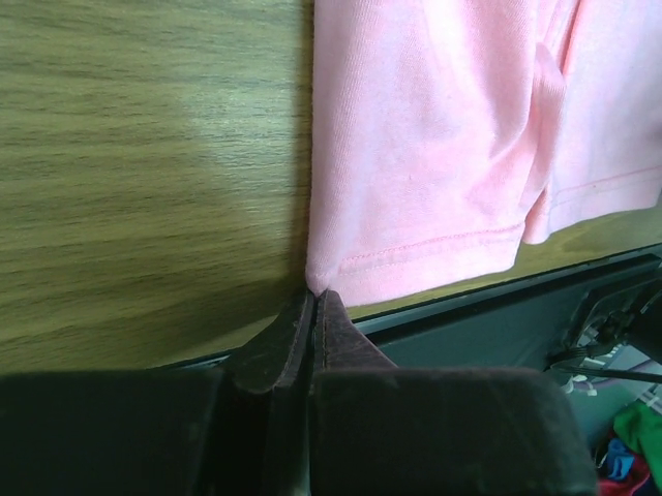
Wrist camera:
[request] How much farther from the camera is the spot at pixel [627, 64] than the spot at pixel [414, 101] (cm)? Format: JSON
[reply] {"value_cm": 4.6}
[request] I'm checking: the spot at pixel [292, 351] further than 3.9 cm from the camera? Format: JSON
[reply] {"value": true}
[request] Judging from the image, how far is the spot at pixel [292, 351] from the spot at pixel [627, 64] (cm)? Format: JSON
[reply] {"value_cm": 18.8}
